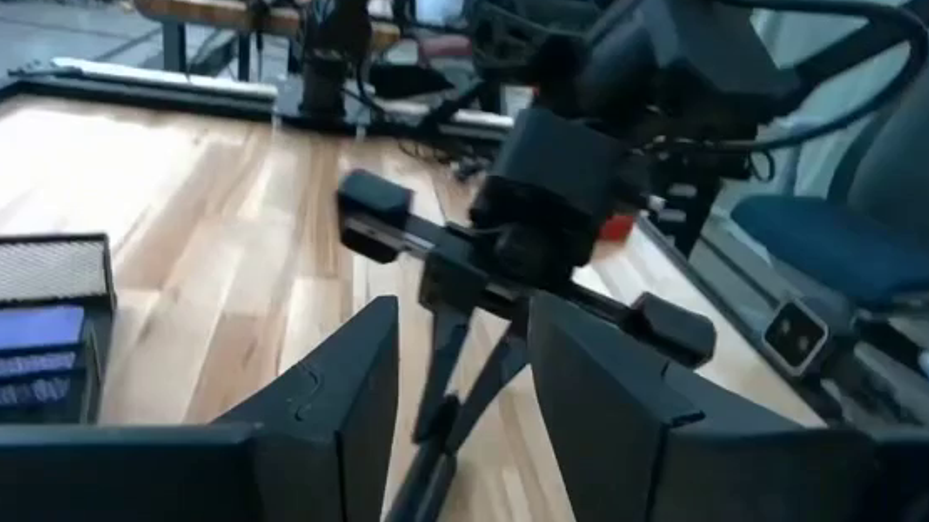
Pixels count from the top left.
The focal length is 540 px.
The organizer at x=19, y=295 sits 336 mm from the gripper's fingertips.
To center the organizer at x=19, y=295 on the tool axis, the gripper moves 257 mm left and 95 mm down.
